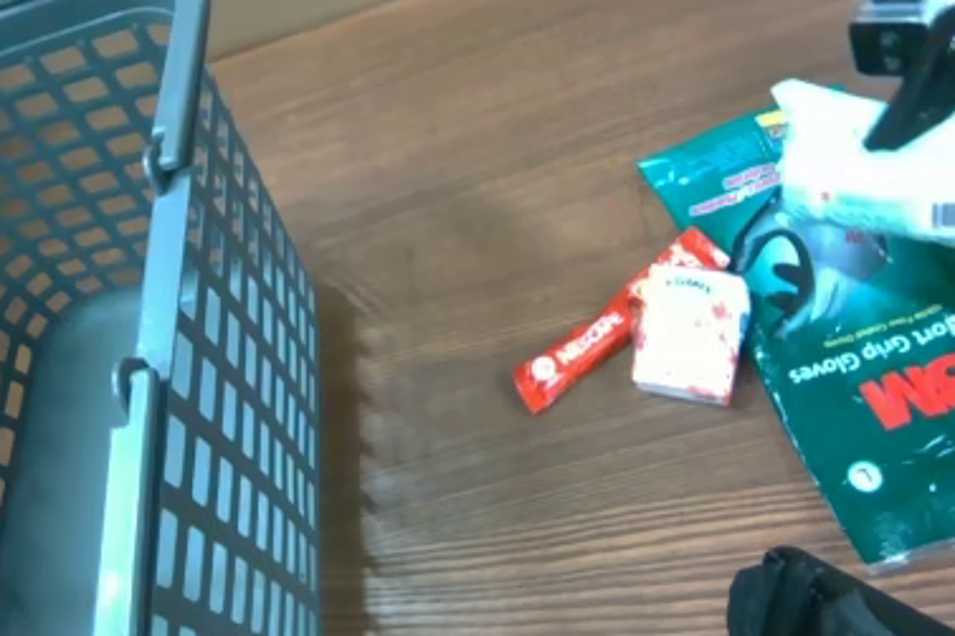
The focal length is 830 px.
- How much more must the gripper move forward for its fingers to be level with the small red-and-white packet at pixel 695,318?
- Around 35.3 cm.
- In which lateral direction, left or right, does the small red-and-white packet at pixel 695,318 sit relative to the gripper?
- Right.
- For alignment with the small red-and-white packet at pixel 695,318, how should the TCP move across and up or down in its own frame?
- 19.3 cm right / 14.7 cm down.
